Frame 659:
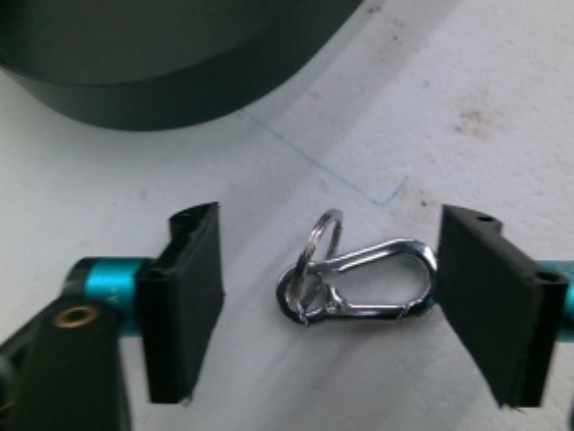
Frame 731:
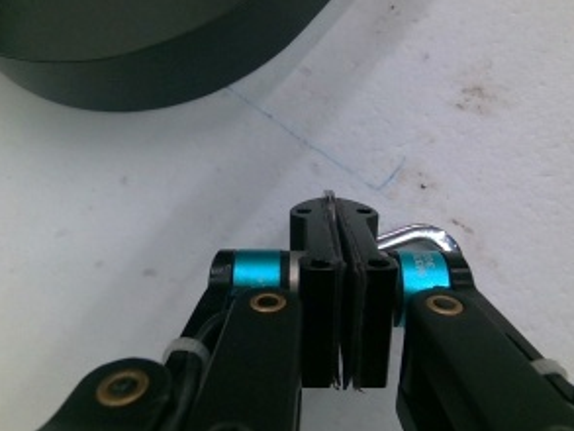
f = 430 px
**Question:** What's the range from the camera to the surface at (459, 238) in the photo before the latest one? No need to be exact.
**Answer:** 3 inches

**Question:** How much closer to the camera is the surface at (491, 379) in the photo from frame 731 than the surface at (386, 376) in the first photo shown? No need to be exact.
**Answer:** 3 inches

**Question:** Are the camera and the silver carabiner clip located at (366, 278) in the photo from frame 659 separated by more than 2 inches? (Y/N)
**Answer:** Y

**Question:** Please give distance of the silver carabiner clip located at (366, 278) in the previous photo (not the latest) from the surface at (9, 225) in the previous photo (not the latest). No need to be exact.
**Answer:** 5 inches

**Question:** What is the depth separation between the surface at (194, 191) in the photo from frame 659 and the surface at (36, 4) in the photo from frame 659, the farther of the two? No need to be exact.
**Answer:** 1 inch

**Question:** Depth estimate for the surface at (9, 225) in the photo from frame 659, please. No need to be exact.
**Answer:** 6 inches

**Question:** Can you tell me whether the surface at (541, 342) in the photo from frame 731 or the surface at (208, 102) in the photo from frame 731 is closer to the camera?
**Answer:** the surface at (541, 342) in the photo from frame 731

